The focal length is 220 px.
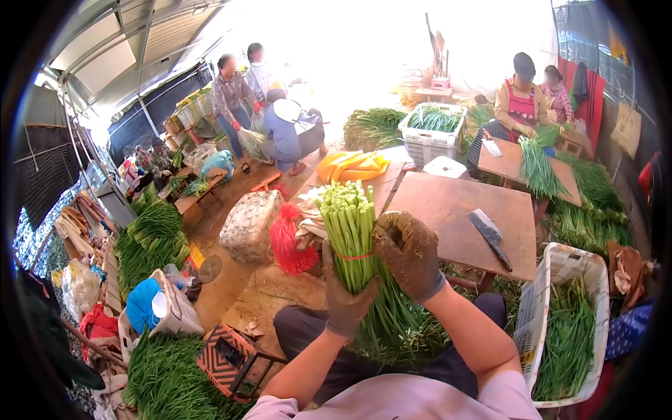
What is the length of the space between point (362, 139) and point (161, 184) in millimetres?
2852

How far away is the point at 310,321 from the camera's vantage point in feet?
1.840

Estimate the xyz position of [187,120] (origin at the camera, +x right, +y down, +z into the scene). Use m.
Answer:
(-2.234, -1.317, 2.408)

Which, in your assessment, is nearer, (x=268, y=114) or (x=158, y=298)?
(x=158, y=298)

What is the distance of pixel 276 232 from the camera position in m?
0.911

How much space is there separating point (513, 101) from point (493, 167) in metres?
0.818

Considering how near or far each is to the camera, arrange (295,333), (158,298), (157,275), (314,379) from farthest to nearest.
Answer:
(157,275), (158,298), (295,333), (314,379)

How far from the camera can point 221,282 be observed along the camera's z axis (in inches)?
51.32

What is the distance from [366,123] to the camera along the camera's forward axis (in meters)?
1.739

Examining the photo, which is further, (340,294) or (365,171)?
(365,171)

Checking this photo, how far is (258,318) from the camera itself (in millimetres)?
1047

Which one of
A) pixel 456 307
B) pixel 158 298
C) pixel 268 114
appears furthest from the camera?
pixel 268 114

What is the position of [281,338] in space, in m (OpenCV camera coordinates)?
(-0.170, 0.387, 0.542)

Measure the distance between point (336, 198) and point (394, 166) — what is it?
0.862 metres

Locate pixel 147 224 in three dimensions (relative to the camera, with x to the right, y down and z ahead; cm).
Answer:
(-167.8, 13.5, 132.5)

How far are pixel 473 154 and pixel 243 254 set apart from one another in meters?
1.717

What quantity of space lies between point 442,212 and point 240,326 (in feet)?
3.967

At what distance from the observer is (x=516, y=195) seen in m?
0.681

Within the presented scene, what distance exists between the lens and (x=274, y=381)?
1.010 feet

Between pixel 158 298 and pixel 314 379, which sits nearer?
pixel 314 379

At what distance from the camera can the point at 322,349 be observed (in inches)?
13.01

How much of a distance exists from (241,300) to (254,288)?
0.117 meters

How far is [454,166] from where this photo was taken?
116.1 centimetres
